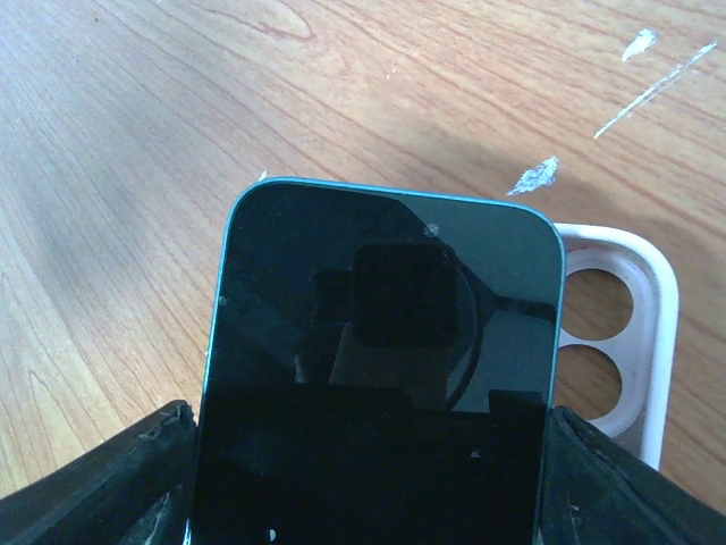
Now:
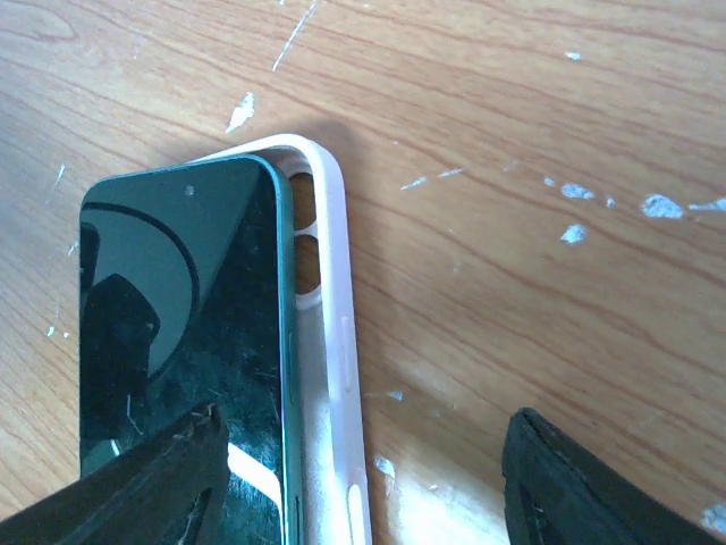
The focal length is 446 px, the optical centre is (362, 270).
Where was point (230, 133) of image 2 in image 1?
[513, 197]
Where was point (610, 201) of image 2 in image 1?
out of view
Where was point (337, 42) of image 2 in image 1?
[708, 126]
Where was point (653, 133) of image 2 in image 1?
out of view
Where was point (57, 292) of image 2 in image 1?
hidden
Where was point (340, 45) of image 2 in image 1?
[713, 132]
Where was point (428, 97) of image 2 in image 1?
out of view
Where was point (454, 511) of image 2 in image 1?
out of view
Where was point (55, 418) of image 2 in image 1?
hidden
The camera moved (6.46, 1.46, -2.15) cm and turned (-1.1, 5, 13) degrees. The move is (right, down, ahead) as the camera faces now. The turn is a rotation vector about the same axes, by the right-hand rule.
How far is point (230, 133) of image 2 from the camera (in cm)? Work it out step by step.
Same point in image 1: (513, 197)
Lens distortion: small
Without the rotation = (513, 197) rotated by (1.1, -5, -13) degrees = (451, 163)
Shift in x = 451 − 230 = 221 px
Pixels from centre = 451 − 362 = 89 px
Depth = (focal length × move right − pixels from centre × move ahead) / shift = (446 × 6.46 − 89 × (-2.15)) / 221 = (2881.16 − (-191.35)) / 221 = 3072.51 / 221 = 13.9 cm
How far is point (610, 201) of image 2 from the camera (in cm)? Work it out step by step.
Same point in image 1: out of view, so can't triangulate
Depth by eye ≈ 9.2 cm
